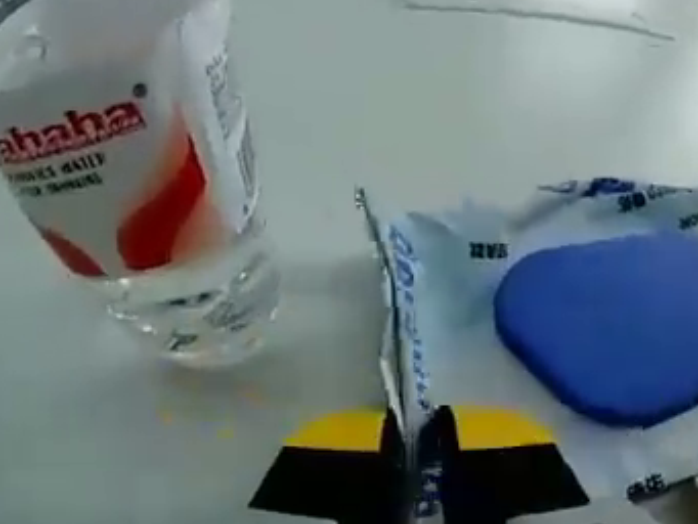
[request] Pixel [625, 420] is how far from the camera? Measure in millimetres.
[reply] Roughly 110 millimetres.
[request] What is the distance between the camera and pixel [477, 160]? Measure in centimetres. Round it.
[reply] 19 centimetres or so.
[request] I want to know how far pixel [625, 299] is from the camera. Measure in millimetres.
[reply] About 131 millimetres from the camera.
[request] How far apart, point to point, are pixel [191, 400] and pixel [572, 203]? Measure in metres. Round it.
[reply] ~0.17 metres
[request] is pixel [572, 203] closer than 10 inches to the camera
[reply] yes
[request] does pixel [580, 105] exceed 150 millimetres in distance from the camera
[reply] yes
